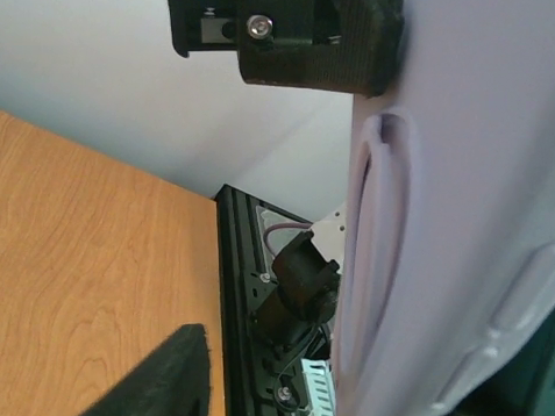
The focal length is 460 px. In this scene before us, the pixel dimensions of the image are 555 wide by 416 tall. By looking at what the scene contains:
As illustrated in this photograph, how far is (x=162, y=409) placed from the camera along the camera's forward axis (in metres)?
0.07

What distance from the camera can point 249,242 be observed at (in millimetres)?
725

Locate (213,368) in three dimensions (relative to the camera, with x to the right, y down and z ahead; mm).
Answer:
(-70, 175, 507)

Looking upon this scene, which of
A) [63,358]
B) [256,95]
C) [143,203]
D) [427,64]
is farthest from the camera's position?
[256,95]

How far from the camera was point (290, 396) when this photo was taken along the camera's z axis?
0.53 meters

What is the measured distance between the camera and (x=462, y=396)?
0.06 metres

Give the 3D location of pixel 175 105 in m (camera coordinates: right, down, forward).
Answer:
(-0.162, -0.164, 0.719)

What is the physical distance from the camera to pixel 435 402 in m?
0.06

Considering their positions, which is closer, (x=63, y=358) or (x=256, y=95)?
(x=63, y=358)

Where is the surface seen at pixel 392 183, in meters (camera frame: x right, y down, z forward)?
(0.018, -0.004, 0.070)

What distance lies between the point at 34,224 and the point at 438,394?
21.23 inches

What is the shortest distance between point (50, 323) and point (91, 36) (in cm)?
41.0

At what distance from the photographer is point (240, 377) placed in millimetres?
509

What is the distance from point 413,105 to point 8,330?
44.7 cm

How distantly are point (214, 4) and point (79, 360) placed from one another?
1.260 ft

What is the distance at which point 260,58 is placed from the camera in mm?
128

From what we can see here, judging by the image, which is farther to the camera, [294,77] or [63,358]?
[63,358]

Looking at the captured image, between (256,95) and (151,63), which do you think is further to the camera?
(256,95)

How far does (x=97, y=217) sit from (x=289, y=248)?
0.25 meters

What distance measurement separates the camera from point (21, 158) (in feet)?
1.91

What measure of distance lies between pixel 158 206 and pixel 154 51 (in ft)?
0.75

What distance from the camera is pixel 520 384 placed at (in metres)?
0.06

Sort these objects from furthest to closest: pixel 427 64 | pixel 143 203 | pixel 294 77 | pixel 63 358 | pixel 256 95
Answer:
pixel 256 95 → pixel 143 203 → pixel 63 358 → pixel 294 77 → pixel 427 64
